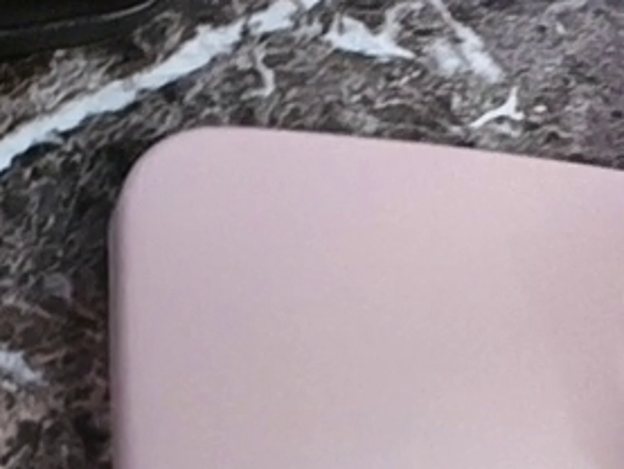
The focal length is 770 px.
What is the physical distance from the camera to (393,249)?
0.120m

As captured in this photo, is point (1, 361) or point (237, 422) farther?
point (1, 361)

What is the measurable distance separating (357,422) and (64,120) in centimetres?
8.0

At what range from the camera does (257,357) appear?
108 millimetres

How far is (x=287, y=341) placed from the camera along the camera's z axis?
0.110 metres

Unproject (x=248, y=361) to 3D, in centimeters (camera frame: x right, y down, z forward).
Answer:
(-0.9, 1.8, 10.8)

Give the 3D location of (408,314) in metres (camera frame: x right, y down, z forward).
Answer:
(0.015, 0.012, 0.117)

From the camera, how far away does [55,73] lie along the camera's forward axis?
5.71 inches

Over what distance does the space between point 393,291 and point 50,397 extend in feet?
0.200

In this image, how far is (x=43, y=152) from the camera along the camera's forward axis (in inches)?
5.49

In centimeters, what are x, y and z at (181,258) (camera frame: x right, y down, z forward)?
(-1.9, 0.3, 11.0)

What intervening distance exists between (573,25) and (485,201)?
3.70 inches

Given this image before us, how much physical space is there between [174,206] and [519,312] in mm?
58

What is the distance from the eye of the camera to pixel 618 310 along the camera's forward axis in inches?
5.18

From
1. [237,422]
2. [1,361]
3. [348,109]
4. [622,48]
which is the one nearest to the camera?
[237,422]

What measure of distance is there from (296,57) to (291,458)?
3.57 inches

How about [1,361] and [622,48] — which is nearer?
[1,361]

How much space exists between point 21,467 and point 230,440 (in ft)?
0.142

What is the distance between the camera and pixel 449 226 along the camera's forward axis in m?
0.125

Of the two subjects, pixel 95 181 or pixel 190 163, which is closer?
pixel 190 163

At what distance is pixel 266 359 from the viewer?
108 millimetres

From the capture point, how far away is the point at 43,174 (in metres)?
0.138

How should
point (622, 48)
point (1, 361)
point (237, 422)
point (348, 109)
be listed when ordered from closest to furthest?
point (237, 422), point (1, 361), point (348, 109), point (622, 48)
